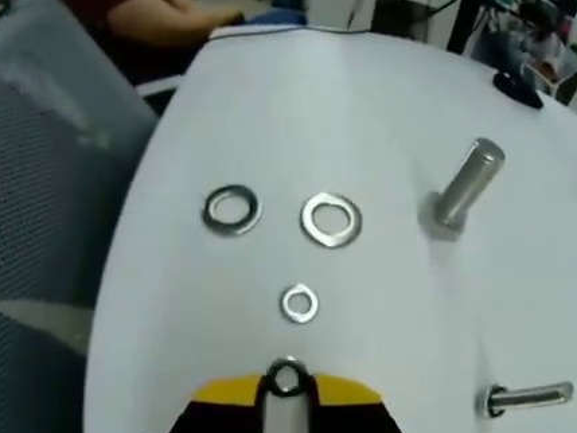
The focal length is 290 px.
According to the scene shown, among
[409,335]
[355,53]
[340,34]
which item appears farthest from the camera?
[340,34]

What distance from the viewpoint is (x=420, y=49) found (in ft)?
1.164

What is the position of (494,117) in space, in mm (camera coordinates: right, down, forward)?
(243, -126, 260)

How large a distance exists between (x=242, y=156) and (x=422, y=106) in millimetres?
186

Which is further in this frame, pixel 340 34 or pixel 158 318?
pixel 340 34

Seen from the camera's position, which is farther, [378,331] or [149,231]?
[149,231]

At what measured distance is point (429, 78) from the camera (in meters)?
0.290

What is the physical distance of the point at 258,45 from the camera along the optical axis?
1.031ft

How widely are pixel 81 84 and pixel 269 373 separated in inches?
8.91

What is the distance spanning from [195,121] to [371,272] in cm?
17.8

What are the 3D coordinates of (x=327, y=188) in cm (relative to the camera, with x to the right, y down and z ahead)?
(2.5, -1.8, 17.9)

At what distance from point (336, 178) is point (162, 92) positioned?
0.459 meters

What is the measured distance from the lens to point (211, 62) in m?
0.286

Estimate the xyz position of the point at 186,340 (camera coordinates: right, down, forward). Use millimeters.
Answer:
(-50, 60, 123)

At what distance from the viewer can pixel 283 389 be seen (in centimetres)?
11.2

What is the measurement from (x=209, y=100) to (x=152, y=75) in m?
0.417

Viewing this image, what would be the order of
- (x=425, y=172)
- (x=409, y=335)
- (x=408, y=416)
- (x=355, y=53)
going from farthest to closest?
(x=355, y=53) → (x=425, y=172) → (x=409, y=335) → (x=408, y=416)

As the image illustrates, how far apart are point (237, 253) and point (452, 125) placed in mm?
231

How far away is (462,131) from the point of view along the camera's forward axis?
0.231 metres

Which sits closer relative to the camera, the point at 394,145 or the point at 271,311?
the point at 271,311

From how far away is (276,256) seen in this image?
0.495 feet

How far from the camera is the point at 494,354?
0.118 metres

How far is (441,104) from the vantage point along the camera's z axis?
10.07 inches
